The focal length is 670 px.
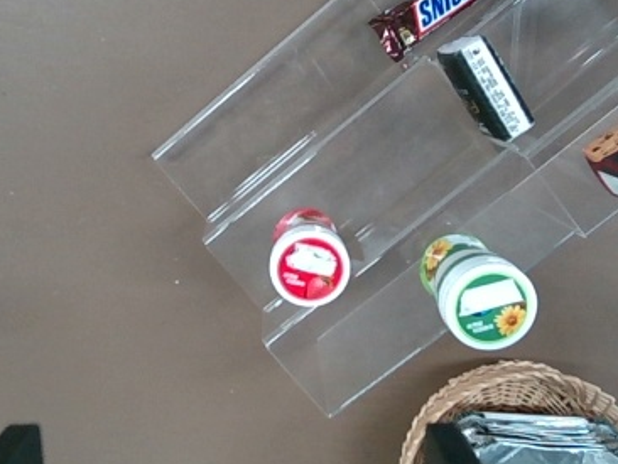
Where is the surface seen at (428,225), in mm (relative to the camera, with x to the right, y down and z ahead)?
(100, -6, 568)

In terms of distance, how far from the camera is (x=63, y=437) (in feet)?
2.13

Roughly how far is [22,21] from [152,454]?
1.378 ft

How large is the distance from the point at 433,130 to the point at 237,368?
0.942 feet

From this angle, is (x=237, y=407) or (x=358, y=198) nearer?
(x=358, y=198)

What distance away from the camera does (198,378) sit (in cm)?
64.2

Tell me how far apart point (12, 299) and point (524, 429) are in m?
0.48

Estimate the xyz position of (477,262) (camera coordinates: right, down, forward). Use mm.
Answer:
(93, 17, 377)

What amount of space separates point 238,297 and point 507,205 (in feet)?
0.84

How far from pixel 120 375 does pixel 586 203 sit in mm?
438

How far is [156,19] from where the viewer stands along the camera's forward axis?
560 millimetres

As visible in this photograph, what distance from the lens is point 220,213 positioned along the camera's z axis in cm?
59.5

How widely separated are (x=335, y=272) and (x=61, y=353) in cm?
35.1

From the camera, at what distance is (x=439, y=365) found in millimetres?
659

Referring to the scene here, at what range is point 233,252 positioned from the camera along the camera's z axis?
0.57m

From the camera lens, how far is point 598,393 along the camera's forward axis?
0.62 metres

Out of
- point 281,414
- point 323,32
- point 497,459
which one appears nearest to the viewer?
point 323,32

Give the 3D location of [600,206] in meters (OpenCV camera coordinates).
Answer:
(0.223, -0.020, 0.526)

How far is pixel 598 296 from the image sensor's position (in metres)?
0.64

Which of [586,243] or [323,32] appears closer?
[323,32]

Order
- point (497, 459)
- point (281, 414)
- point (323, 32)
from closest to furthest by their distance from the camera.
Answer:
point (323, 32) → point (497, 459) → point (281, 414)

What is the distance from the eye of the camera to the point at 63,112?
22.64 inches
